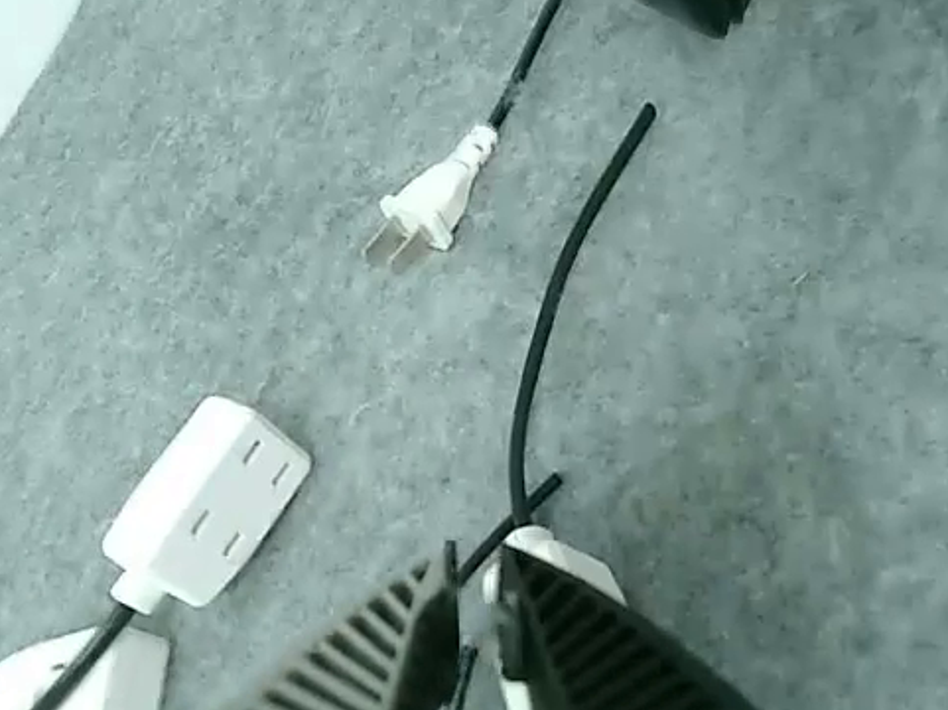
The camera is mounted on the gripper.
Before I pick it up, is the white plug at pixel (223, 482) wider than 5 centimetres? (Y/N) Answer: N.
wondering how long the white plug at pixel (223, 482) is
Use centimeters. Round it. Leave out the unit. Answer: 5
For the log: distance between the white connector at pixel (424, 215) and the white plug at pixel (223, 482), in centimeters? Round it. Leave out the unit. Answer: 8
